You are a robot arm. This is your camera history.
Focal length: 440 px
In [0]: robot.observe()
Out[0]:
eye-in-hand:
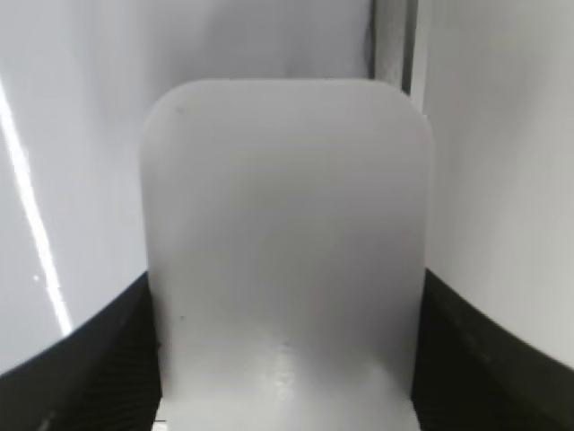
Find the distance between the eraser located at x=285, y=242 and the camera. 0.098 m
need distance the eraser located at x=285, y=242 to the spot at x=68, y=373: 0.048 m
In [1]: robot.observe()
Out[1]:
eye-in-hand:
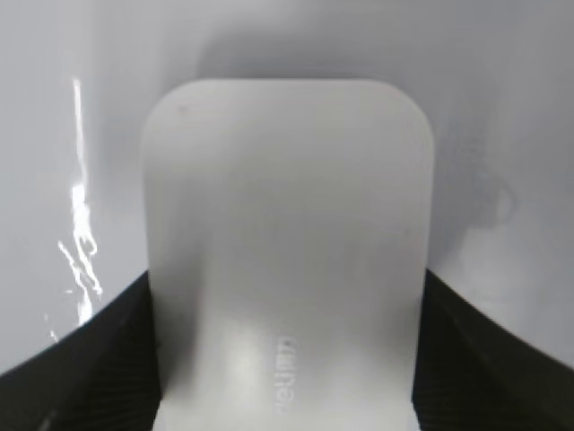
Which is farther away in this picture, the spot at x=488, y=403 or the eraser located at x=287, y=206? the eraser located at x=287, y=206
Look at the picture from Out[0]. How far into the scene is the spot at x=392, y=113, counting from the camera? 0.093 m
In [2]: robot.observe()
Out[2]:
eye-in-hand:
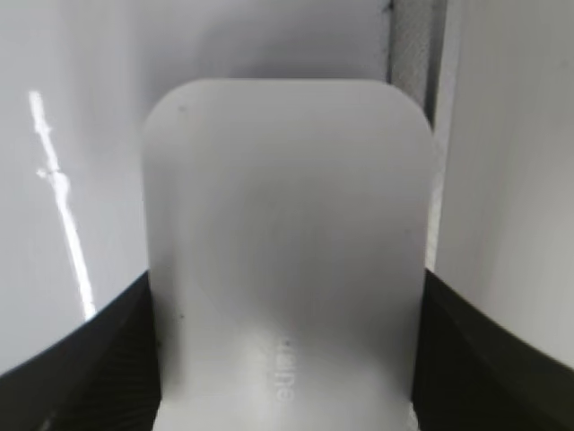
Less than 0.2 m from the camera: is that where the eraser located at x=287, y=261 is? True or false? true
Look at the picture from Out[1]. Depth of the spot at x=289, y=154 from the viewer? 0.094 m
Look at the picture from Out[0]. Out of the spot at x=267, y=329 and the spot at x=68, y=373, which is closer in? the spot at x=68, y=373
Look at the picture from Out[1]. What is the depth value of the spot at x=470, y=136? 0.127 m
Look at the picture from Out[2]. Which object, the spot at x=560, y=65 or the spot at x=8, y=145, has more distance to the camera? the spot at x=8, y=145
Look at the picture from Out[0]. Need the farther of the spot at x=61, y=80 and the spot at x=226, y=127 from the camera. the spot at x=61, y=80
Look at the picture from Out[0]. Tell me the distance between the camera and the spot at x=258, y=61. 0.145 m
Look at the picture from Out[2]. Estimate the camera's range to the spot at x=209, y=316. 0.099 m
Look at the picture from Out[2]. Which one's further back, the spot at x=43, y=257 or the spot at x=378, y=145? the spot at x=43, y=257
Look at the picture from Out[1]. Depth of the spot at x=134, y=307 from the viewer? 0.093 m
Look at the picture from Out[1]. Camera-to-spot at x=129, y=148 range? 0.144 m
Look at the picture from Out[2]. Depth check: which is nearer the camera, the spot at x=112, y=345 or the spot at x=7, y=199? the spot at x=112, y=345
